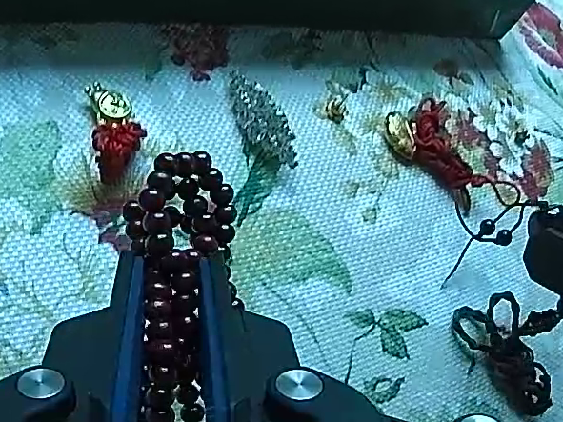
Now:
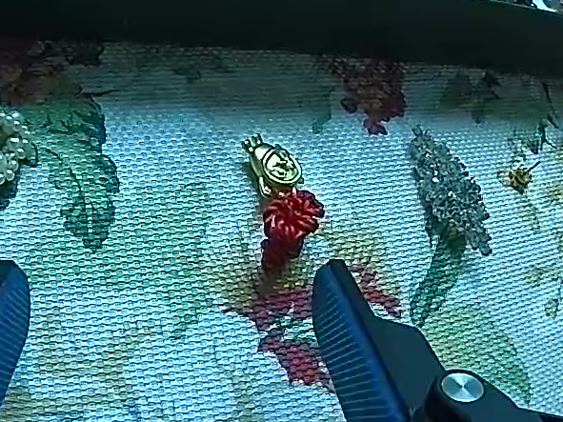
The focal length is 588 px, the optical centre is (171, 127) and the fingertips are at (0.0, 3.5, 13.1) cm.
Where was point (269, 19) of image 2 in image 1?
out of view
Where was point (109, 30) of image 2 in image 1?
out of view
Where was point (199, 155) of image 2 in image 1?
[52, 101]
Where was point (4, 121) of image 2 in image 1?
out of view
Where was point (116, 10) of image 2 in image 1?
out of view
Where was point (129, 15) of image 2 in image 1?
[1, 1]
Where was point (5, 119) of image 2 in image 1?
out of view
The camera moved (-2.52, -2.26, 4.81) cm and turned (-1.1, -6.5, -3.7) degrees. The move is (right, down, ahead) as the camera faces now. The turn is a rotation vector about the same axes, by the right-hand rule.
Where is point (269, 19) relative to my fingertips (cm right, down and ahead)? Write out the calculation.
In image 1: out of view, so can't triangulate
Estimated depth ≈ 16.9 cm
Right of the camera = (x - centre x) * depth / focal length = (269 - 171) * 16.9 / 588 = 2.8 cm
Down from the camera = (y - centre y) * depth / focal length = (19 - 127) * 16.9 / 588 = -3.1 cm
From the fingertips = (right, down, depth) - fingertips = (2.8, -3.1, 16.9) - (0.0, 3.5, 13.1) = (2.8, -6.6, 3.8) cm
Between the fingers? no
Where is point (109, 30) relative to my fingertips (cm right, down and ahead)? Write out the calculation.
In image 1: out of view, so can't triangulate
Estimated depth ≈ 16.9 cm
Right of the camera = (x - centre x) * depth / focal length = (109 - 171) * 16.9 / 588 = -1.8 cm
Down from the camera = (y - centre y) * depth / focal length = (30 - 127) * 16.9 / 588 = -2.8 cm
From the fingertips = (right, down, depth) - fingertips = (-1.8, -2.8, 16.9) - (0.0, 3.5, 13.1) = (-1.8, -6.3, 3.8) cm
Between the fingers? no
